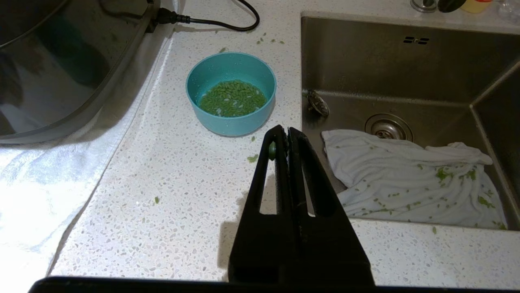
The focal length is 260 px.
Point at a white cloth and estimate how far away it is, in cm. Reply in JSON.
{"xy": [414, 174], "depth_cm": 50.0}
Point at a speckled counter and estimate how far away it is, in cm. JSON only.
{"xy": [162, 174], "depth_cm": 29.5}
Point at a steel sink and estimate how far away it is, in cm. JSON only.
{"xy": [406, 61], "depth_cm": 52.9}
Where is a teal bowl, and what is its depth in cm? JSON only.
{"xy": [231, 69], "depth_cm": 34.5}
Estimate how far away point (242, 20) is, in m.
0.439
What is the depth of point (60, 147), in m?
0.296
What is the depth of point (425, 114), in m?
0.589
